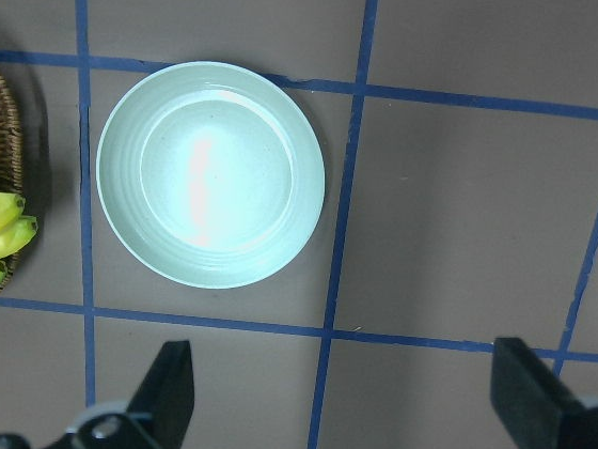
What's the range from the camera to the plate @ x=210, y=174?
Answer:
Close to 44.4 centimetres.
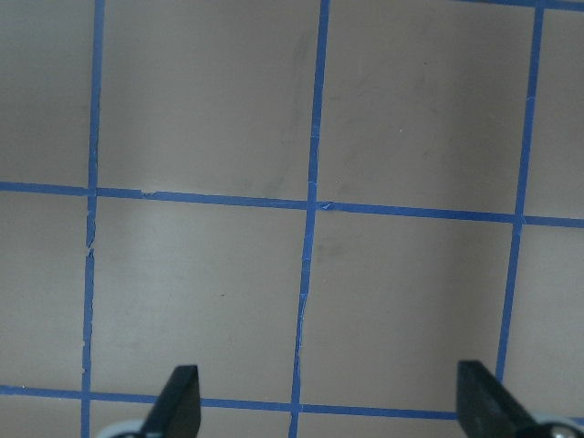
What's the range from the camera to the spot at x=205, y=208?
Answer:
Close to 46.9 centimetres.
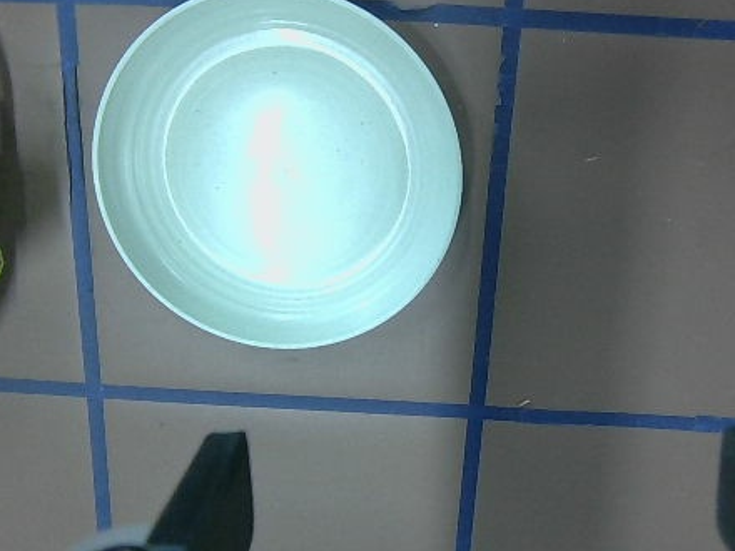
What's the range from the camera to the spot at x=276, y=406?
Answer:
Close to 49.3 centimetres.
